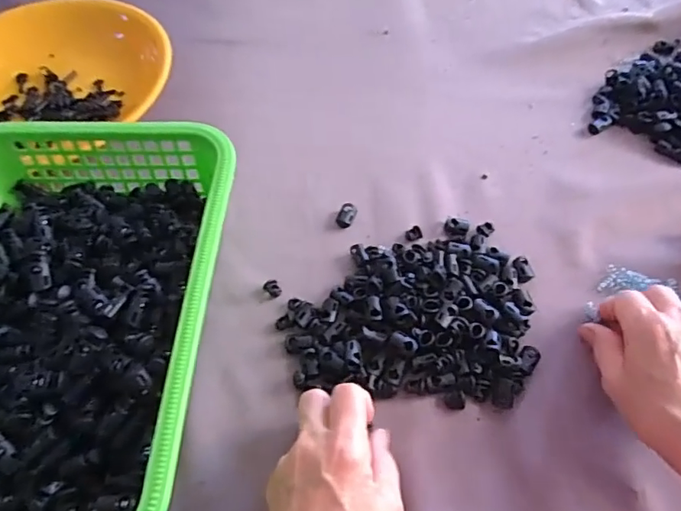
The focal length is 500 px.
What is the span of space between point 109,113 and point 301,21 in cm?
23.5

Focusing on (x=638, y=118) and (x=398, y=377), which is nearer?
(x=398, y=377)

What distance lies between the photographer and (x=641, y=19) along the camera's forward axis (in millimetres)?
531

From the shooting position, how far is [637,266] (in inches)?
15.32

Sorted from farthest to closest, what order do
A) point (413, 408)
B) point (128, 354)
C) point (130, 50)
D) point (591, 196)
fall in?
point (130, 50)
point (591, 196)
point (413, 408)
point (128, 354)

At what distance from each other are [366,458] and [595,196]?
30.2 cm

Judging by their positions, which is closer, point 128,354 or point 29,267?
point 128,354

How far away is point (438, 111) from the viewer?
496 mm

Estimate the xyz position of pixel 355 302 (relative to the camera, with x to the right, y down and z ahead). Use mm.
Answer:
(12, 35, 381)

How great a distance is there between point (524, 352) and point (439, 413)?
0.252 feet

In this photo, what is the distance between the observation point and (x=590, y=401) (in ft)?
1.123

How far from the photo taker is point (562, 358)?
1.180ft

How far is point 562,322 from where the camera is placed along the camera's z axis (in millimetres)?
373

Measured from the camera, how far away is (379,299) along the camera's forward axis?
14.65 inches

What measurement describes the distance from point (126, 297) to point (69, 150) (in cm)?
16.1

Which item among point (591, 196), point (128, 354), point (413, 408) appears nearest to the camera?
point (128, 354)

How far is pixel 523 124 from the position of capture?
1.580ft

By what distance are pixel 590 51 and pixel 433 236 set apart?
0.961ft

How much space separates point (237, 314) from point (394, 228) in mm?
146

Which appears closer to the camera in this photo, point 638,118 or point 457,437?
point 457,437

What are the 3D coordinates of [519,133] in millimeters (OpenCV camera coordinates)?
(172, -117, 474)

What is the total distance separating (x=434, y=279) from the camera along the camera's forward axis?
37.3cm

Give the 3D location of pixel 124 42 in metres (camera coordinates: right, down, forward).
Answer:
(-0.218, -0.215, 0.510)
